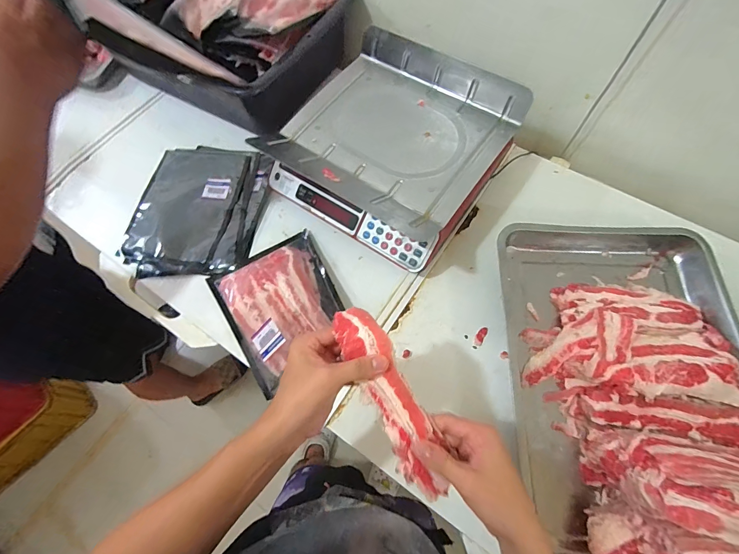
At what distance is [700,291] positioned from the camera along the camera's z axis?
22.48 inches

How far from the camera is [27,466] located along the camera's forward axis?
4.581 feet

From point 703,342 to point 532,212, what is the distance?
31.8 centimetres

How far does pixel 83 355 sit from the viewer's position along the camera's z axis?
3.637 feet

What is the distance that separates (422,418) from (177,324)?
465mm

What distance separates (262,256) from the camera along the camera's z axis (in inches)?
25.09

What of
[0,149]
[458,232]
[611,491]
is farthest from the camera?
[458,232]

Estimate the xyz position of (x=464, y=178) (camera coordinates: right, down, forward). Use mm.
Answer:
(153, -159, 574)

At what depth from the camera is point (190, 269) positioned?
2.156 ft

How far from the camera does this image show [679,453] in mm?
416

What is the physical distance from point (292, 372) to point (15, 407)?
147.0cm

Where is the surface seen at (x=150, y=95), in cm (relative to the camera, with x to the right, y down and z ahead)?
(-51.3, -42.4, 83.4)

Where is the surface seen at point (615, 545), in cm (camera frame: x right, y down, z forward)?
(28.8, 31.4, 41.7)

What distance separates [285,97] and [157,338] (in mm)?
1015

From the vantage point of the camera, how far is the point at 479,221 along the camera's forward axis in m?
0.665

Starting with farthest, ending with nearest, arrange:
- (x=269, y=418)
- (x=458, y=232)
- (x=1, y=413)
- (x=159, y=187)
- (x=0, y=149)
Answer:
1. (x=1, y=413)
2. (x=159, y=187)
3. (x=458, y=232)
4. (x=0, y=149)
5. (x=269, y=418)

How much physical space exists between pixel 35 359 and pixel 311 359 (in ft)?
3.510

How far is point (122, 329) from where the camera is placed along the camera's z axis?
3.855ft

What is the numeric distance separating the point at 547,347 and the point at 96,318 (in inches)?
48.92

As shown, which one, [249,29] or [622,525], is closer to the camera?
[622,525]

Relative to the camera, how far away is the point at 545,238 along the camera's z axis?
0.597 metres

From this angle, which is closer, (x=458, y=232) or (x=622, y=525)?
(x=622, y=525)

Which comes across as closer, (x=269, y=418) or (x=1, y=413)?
(x=269, y=418)
